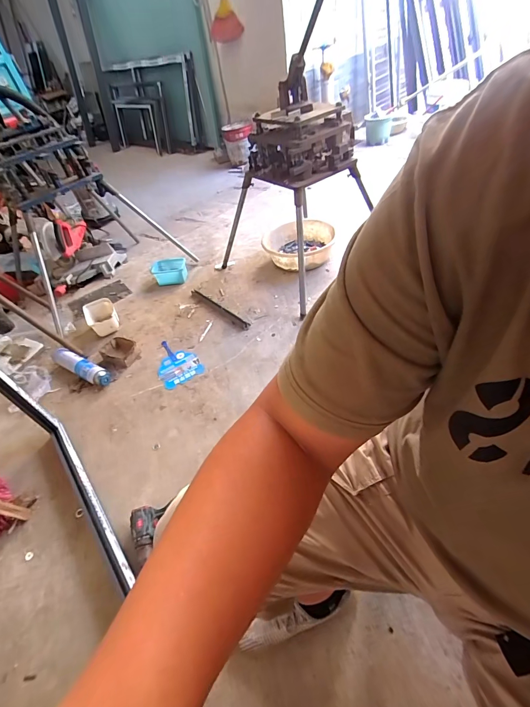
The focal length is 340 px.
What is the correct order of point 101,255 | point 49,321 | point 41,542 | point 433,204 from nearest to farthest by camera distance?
1. point 433,204
2. point 41,542
3. point 49,321
4. point 101,255

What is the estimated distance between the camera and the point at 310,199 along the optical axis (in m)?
1.735

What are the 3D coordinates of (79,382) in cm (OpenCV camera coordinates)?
(-72.8, 11.2, 132.5)

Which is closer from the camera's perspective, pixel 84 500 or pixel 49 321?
pixel 84 500

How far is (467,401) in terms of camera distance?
23.7 centimetres

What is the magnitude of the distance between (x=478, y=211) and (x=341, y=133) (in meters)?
1.389

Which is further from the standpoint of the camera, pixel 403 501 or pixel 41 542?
pixel 41 542

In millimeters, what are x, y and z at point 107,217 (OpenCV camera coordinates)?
(-1192, -1032, 2552)

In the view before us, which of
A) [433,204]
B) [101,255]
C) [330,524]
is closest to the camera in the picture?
[433,204]

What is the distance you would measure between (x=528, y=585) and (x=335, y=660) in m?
0.574

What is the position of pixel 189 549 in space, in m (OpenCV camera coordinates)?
(-0.049, 0.127, 0.218)

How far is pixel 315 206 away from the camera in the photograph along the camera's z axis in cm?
173.2

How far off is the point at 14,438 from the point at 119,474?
0.443m

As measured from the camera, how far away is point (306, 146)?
1.223 metres

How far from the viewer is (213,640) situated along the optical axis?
189 millimetres

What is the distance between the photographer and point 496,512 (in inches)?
11.30

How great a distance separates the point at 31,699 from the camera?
27.87 inches

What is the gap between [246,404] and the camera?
1.192 meters

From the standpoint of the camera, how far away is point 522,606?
1.000 feet

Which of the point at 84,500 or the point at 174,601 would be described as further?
the point at 84,500

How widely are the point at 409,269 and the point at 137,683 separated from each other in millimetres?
266

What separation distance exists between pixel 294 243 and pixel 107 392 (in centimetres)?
118.9

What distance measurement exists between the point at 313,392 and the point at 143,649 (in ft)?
0.603
